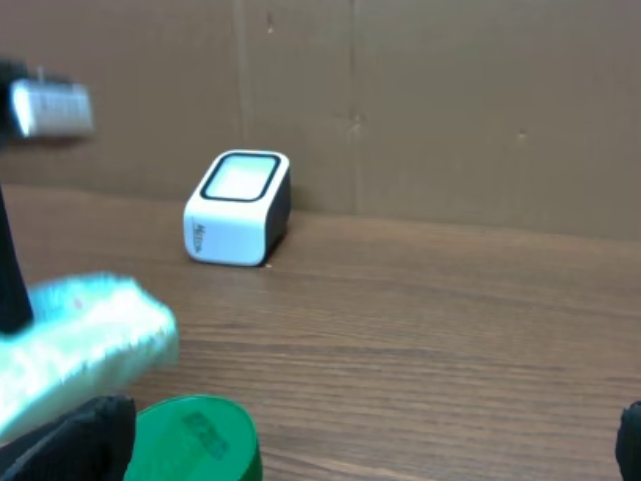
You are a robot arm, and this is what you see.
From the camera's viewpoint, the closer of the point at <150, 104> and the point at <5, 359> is the point at <5, 359>.
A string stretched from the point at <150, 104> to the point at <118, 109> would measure 4.9 centimeters.
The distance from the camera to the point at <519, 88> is 53.3 centimeters.
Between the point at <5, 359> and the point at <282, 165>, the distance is 36.3 centimeters.
